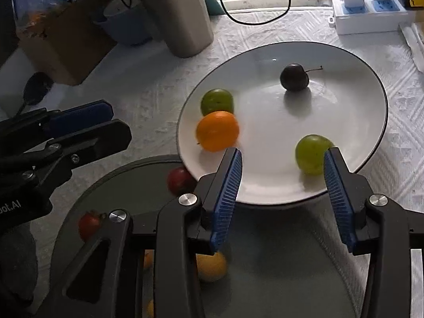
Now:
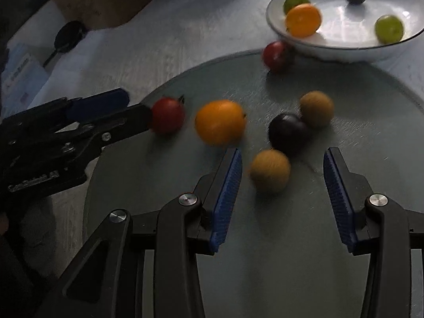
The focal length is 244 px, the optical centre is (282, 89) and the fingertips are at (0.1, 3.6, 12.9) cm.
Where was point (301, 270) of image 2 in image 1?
out of view
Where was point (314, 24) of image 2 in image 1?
[229, 136]
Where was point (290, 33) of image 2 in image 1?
[201, 147]
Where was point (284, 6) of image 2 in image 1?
[201, 104]
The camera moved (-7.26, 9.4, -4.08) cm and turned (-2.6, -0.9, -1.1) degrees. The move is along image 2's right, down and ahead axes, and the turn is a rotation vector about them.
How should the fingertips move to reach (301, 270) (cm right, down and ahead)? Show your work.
Same point in image 1: out of view, so can't triangulate
Depth by eye ≈ 11.0 cm
Right of the camera ≈ 1.1 cm
Down from the camera ≈ 10.2 cm
From the fingertips = (right, down, depth) - fingertips = (1.1, 10.2, 11.0) - (0.1, 3.6, 12.9) = (1.0, 6.6, -1.9) cm
Is that point where the fingertips would close? no
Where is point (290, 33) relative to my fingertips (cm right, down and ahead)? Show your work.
Same point in image 1: (201, 147)
Lens distortion: small
Without the rotation = (201, 147) rotated by (2.6, 0.9, 1.1) degrees = (205, 134)
Shift in y = 134 - 33 = 101 px
Pixels from centre = 134 - 89 = 45 px
Depth = (focal length · move down - pixels from centre · move ahead) / shift = (244 · 9.4 - 45 · (-4.08)) / 101 = (2293.6 - (-183.6)) / 101 = 2477.2 / 101 = 24.5 cm
Right of the camera = (x - centre x) · depth / focal length = (290 - 282) · 24.5 / 244 = 0.8 cm
Down from the camera = (y - centre y) · depth / focal length = (33 - 89) · 24.5 / 244 = -5.6 cm
From the fingertips = (right, down, depth) - fingertips = (0.8, -5.6, 24.5) - (0.1, 3.6, 12.9) = (0.7, -9.2, 11.6) cm
Is that point where the fingertips would close? no
